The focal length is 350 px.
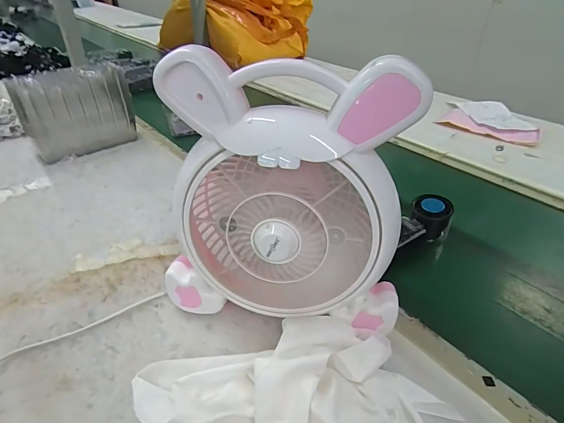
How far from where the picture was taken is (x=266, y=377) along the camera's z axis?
11.74 inches

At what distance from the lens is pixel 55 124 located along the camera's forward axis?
677mm

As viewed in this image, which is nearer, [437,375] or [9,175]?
[437,375]

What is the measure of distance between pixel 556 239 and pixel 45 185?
936 millimetres

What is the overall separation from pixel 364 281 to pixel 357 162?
120mm

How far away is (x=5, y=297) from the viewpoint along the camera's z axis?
40.2 cm

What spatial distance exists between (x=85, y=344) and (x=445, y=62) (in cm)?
214.9

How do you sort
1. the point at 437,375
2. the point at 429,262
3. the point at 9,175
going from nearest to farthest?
the point at 437,375 < the point at 429,262 < the point at 9,175

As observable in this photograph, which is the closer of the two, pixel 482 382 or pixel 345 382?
pixel 345 382

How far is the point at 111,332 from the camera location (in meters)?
0.381

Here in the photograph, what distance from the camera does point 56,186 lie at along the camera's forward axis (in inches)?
25.21

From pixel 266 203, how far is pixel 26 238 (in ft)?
1.310

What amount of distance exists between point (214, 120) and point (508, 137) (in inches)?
33.01

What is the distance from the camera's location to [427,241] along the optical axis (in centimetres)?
55.5

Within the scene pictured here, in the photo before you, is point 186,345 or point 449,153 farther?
point 449,153

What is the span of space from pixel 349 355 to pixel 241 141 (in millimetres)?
219

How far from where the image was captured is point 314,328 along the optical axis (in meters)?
0.352

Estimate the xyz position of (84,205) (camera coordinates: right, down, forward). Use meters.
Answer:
(-0.329, -0.010, 0.590)

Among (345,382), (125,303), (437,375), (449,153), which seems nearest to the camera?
(345,382)

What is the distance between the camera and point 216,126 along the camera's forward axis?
0.311 metres

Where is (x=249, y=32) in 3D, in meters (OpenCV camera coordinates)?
(-0.126, -0.697, 1.383)

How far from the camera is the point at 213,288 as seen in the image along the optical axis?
0.384 metres

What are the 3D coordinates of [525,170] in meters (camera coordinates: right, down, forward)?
(0.508, -0.087, 0.741)
